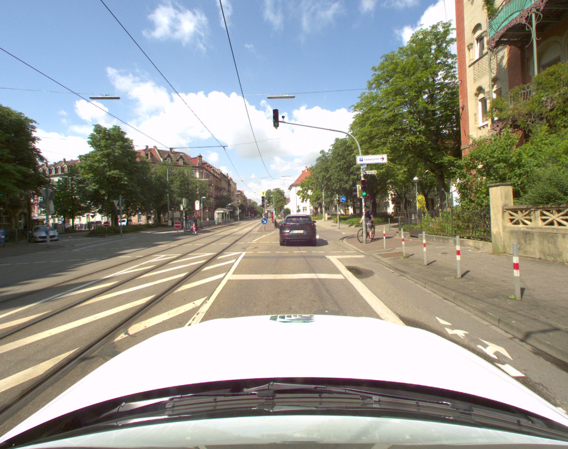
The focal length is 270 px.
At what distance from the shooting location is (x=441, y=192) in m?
21.7

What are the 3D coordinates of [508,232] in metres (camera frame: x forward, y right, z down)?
(7.75, 6.44, 0.21)

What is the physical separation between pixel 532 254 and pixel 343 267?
16.0 feet

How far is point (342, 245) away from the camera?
13.1 metres

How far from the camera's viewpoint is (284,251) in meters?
11.3

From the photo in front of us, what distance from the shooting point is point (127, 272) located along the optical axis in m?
7.79

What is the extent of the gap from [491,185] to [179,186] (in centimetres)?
4917

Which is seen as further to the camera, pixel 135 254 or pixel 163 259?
pixel 135 254

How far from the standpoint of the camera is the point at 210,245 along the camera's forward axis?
14.3m

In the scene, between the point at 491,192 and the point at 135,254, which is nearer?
the point at 491,192

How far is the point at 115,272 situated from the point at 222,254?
150 inches

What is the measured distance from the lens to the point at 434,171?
21.4 metres

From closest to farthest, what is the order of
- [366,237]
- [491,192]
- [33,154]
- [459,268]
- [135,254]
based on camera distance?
[459,268]
[491,192]
[135,254]
[366,237]
[33,154]

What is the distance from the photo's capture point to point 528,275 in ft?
18.0

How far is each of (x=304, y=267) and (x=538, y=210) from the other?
6.16 m

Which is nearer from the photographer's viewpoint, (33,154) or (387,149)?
(387,149)

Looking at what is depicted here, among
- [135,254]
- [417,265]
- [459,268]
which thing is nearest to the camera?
[459,268]

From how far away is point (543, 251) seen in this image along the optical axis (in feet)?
22.0

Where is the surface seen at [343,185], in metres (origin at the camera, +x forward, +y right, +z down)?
(32.44, 7.13, -4.72)

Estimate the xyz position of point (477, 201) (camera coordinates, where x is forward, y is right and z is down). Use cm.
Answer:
(904, 653, -78)

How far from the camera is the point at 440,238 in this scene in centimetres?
1088

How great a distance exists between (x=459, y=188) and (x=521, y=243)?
334 cm

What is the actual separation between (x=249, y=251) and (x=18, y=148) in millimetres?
37665
